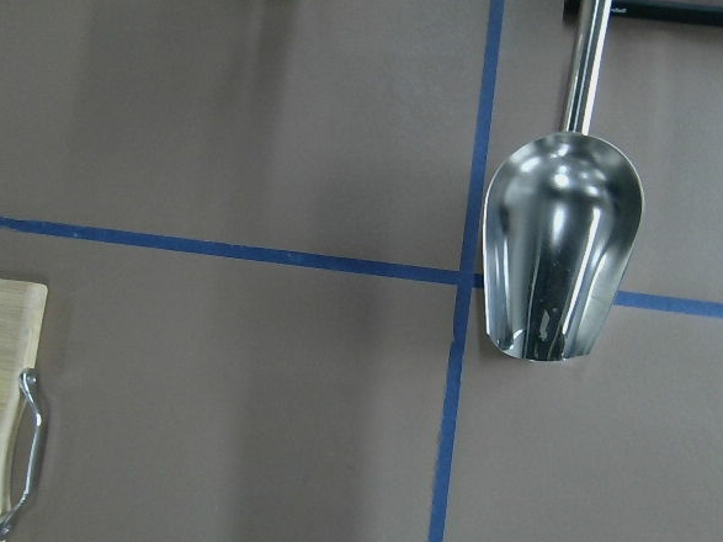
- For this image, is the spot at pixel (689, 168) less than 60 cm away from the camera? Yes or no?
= yes
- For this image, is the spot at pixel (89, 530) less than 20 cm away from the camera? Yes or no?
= no
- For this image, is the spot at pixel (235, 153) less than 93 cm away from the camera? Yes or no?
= yes
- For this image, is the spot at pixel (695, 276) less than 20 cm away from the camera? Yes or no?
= no
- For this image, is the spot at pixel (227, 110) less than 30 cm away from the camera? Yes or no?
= no
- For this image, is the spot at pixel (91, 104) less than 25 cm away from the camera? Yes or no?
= no
